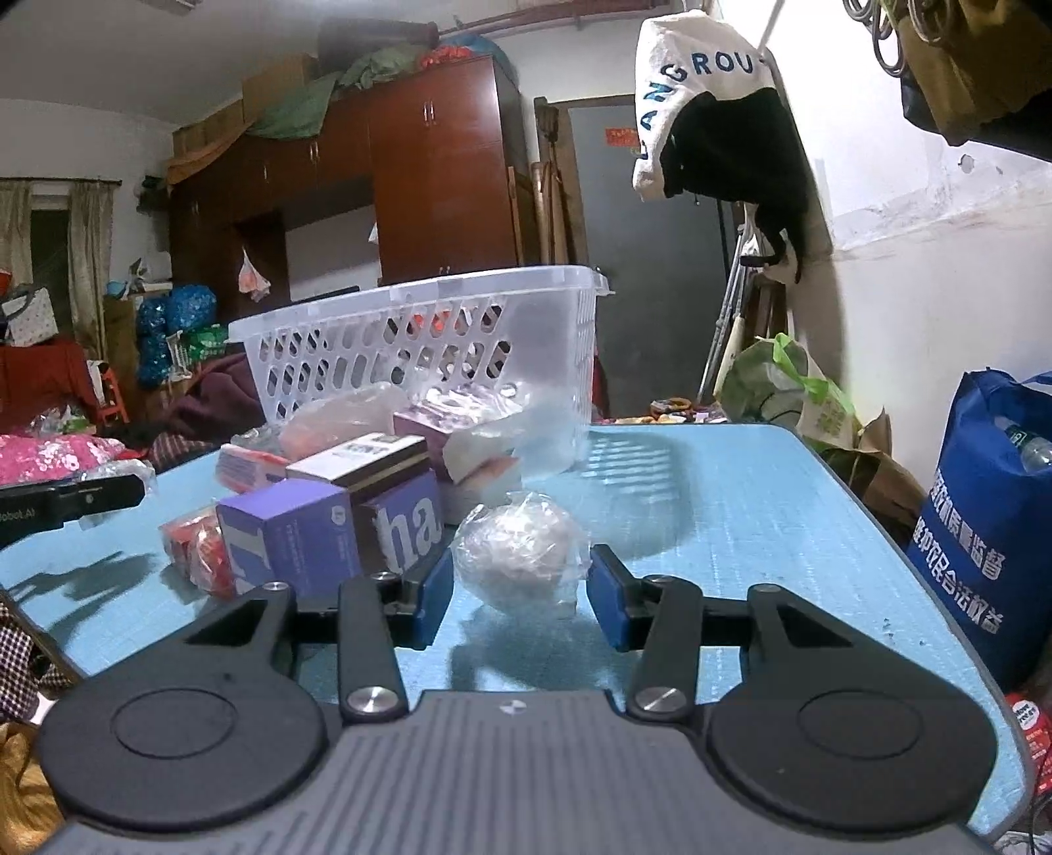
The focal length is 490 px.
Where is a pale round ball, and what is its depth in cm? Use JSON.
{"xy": [520, 556], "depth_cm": 12.3}
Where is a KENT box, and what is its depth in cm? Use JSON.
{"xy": [359, 461], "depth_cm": 19.4}
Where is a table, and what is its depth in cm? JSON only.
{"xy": [757, 513], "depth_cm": 23.1}
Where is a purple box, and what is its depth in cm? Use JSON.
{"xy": [290, 533], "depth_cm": 14.7}
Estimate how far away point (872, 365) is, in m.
0.84
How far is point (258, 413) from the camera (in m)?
0.98
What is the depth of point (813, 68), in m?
0.75
